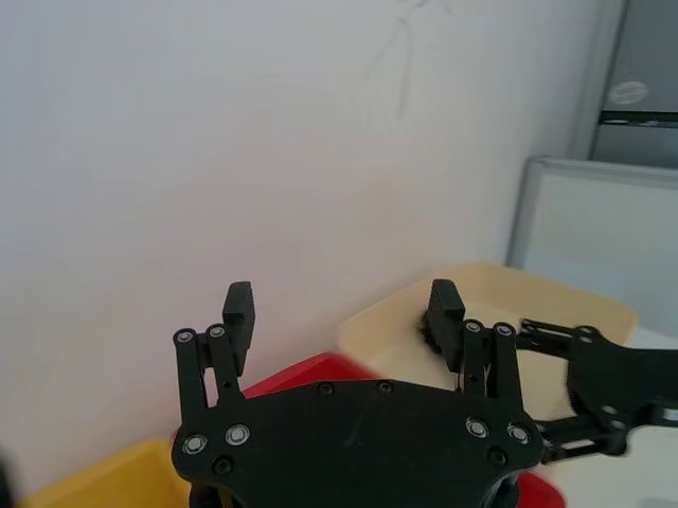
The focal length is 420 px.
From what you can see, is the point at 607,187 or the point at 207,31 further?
the point at 607,187

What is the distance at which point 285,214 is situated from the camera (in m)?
0.47

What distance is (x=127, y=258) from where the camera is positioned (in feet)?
1.11

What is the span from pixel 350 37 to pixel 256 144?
16.8 cm

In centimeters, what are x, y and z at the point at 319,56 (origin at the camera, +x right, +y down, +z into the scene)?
(-1.9, -20.8, 43.3)

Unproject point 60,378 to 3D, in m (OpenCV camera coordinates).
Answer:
(-0.212, 0.094, 0.315)

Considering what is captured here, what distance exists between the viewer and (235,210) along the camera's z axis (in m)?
0.41

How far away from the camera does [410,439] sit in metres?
0.10

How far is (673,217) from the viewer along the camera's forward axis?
0.72 meters

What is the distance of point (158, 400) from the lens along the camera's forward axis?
0.39 metres

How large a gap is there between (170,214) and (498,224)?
2.397ft

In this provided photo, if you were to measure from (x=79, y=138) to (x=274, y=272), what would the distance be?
24.1cm

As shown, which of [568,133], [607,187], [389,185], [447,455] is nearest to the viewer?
[447,455]

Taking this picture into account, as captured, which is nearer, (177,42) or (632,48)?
(177,42)

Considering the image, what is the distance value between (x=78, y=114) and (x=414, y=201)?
47.1 centimetres

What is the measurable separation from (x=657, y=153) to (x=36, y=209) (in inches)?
47.38

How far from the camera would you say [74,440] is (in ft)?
1.10

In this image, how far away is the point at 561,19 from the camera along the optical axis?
0.84 m

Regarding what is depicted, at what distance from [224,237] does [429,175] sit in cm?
37.0

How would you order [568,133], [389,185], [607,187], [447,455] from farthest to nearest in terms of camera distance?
[568,133], [607,187], [389,185], [447,455]

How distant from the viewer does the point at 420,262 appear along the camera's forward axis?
71.6 cm

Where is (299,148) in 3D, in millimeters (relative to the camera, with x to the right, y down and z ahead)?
(-42, -117, 454)

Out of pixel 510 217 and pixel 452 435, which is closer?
pixel 452 435
